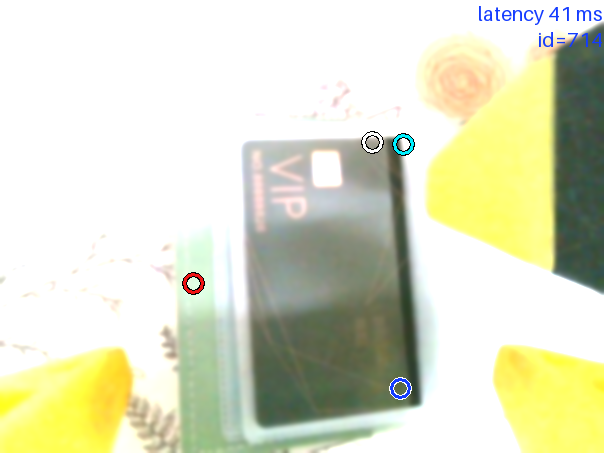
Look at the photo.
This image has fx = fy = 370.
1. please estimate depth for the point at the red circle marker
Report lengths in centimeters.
~11.4 cm
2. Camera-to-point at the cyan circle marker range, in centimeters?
~11.7 cm
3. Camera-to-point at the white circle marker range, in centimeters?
~11.8 cm
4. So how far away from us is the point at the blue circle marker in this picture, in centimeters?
~11.1 cm
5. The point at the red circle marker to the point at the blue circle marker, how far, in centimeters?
~7.1 cm
